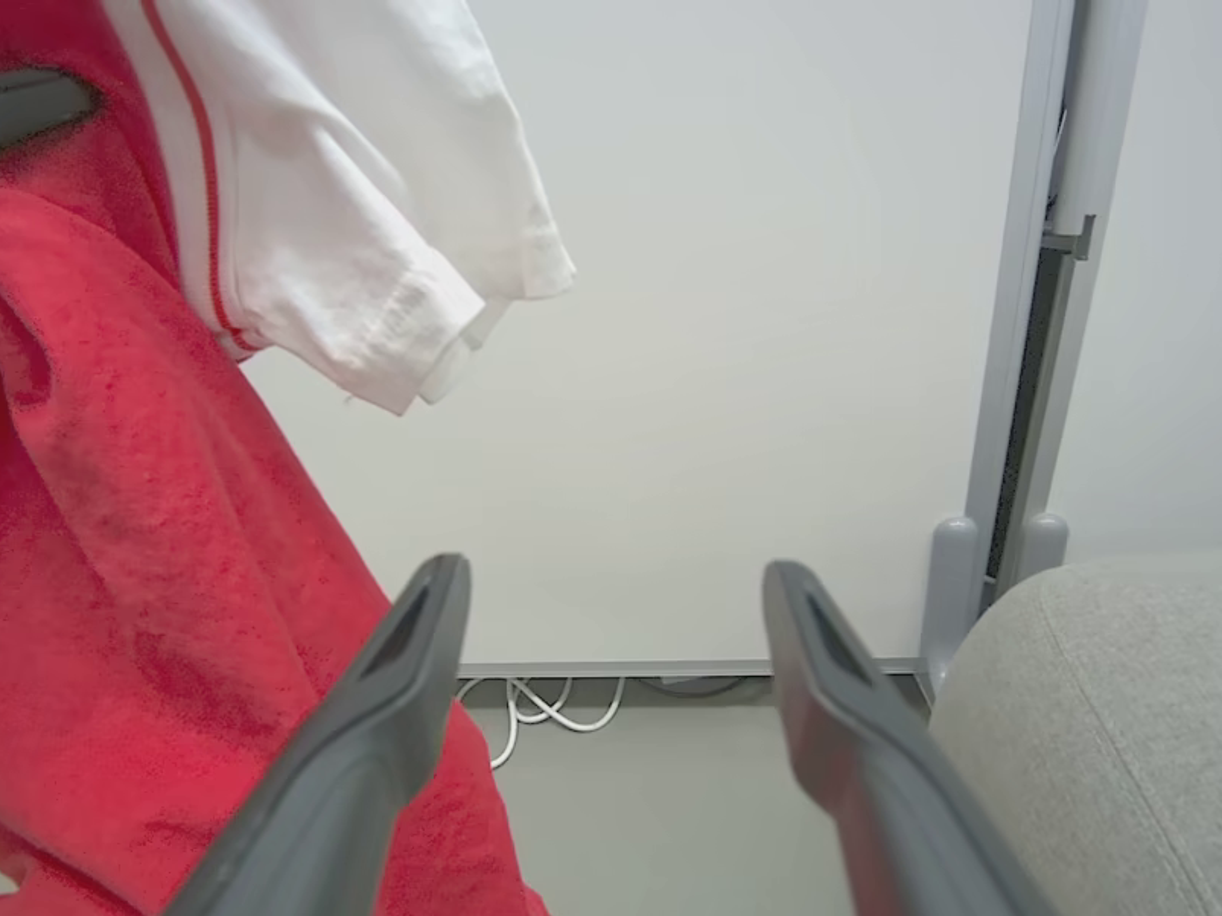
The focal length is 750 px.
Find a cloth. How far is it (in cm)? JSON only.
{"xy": [367, 233], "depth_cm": 15.8}
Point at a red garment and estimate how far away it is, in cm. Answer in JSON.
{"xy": [145, 603], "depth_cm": 15.3}
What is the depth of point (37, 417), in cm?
14.0
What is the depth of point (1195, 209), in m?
0.558
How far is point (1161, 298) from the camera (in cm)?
59.2
